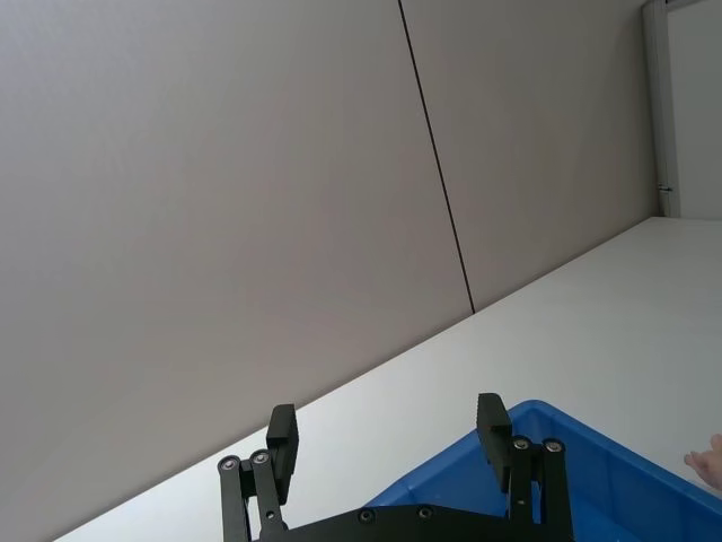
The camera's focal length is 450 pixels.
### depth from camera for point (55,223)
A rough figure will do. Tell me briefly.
Point (55,223) lies at roughly 16 inches from the camera.

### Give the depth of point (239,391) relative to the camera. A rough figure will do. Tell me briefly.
The distance from the camera to point (239,391) is 21 inches.

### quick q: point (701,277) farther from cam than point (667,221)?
nope

